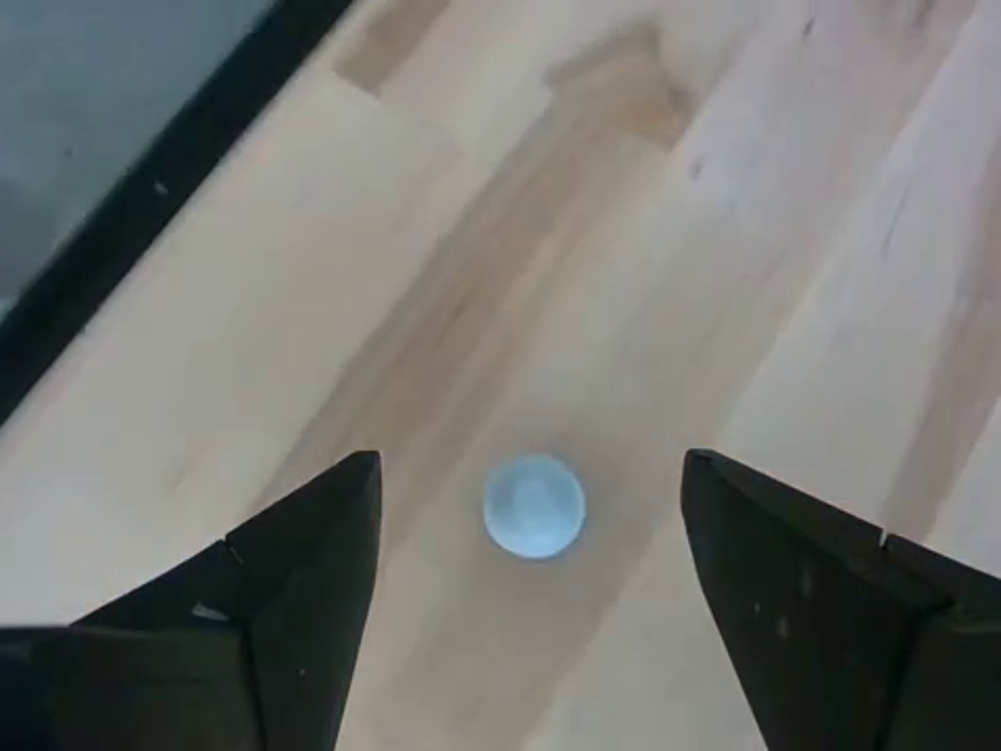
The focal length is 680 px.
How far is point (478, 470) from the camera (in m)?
0.15
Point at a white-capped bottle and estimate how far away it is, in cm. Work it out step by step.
Location: (534, 507)
Endpoints: (482, 507), (587, 507)
Span in pixels = 587 - 482 = 105 px
Real span ≈ 1.8 cm
Distance from the camera = focal length * real span / span in pixels = 680 * 1.8 / 105 = 11.7 cm
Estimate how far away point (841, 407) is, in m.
0.15
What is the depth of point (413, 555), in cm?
14.7
